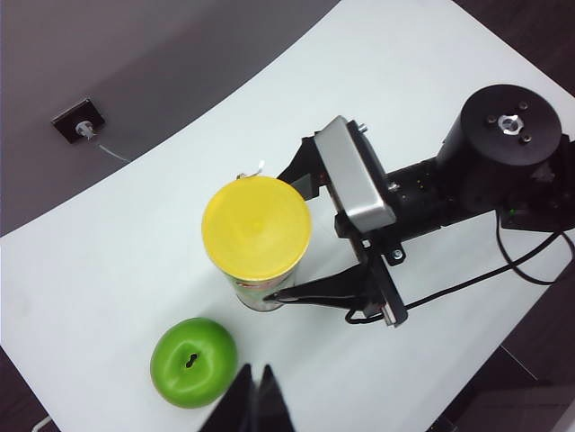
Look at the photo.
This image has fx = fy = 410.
Prompt: How far does the hand have to reach forward to get level with the apple seen at (193, 362) in cm? Digits only.
Response: 19.6

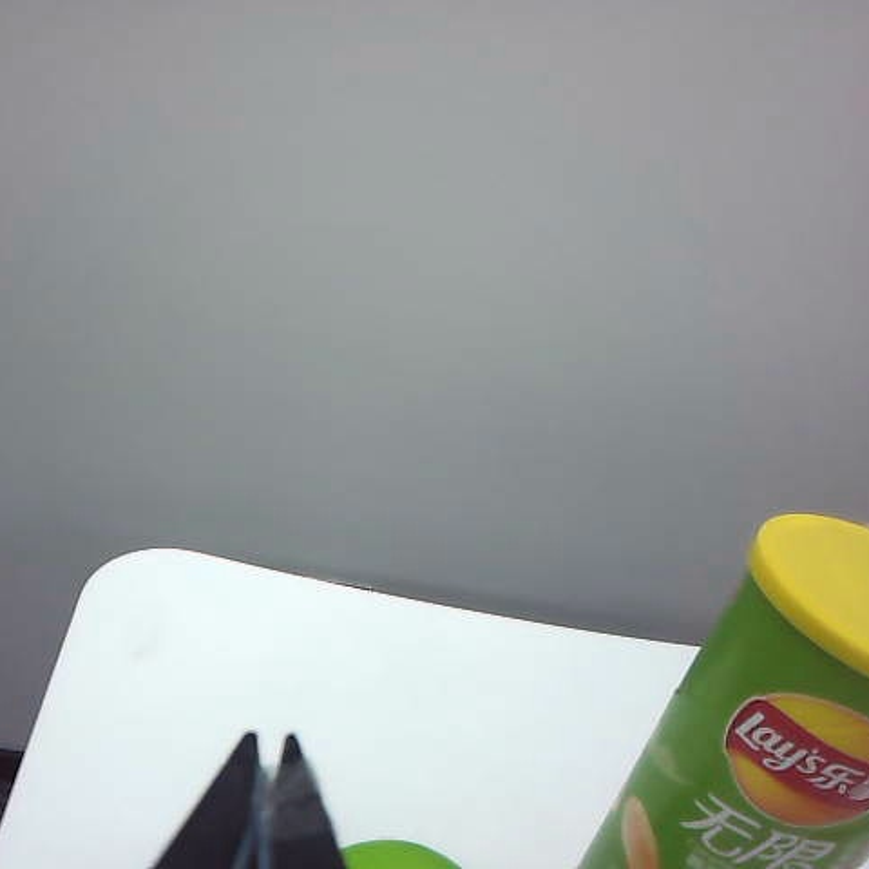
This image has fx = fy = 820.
Prompt: How far does the hand have to reach forward to get level with the can seen at (775, 726) in cm? Digits only.
Response: 9.4

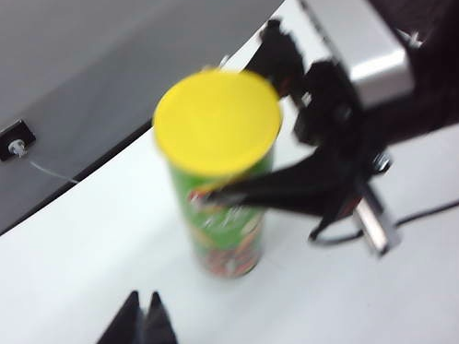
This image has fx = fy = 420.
Prompt: How far does the hand have to reach forward to get level with the yellow lid seen at (217, 120) in cm? Digits only.
Response: 14.8

